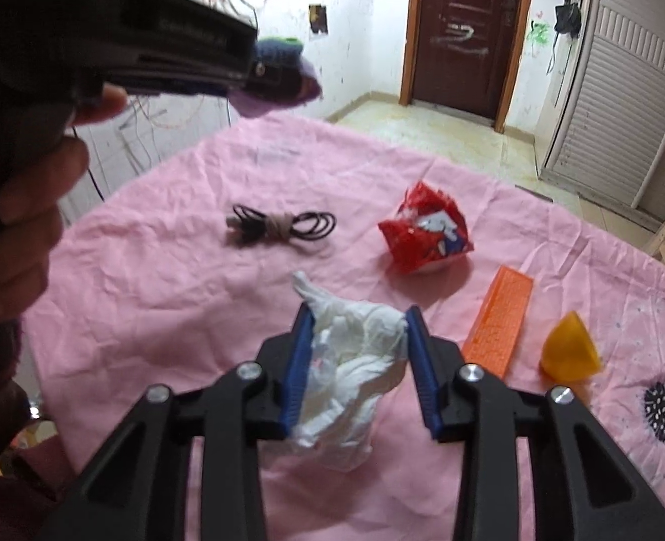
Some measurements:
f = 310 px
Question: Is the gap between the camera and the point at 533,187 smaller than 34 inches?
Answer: nope

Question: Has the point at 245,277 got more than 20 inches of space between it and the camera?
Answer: nope

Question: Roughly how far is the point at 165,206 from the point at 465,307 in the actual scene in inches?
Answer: 10.1 inches

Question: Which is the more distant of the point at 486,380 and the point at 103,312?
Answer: the point at 103,312

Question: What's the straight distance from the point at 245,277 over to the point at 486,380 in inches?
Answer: 6.2 inches

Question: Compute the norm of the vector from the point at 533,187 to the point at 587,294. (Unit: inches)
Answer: 69.8 inches

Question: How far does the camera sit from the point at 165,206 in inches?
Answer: 9.7 inches

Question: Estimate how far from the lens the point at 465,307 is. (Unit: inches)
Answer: 7.0 inches

